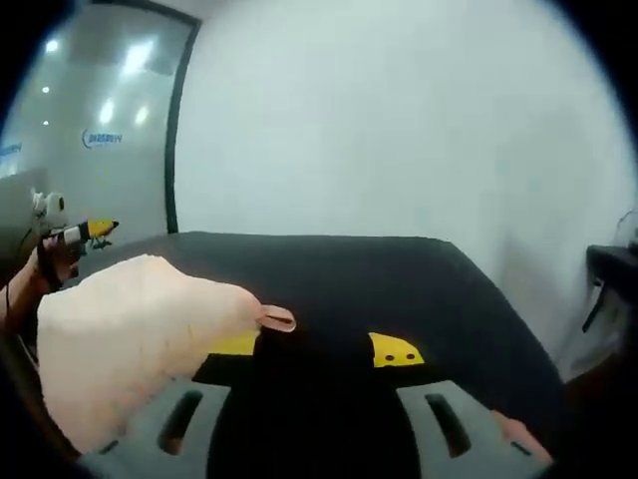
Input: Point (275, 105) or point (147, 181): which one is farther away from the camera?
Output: point (147, 181)
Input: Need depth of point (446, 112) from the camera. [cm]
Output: 45.0
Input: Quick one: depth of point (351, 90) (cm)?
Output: 54.4
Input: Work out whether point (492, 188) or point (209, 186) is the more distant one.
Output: point (209, 186)
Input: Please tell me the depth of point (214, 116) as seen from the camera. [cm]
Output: 76.9
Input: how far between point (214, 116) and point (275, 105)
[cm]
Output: 34.9
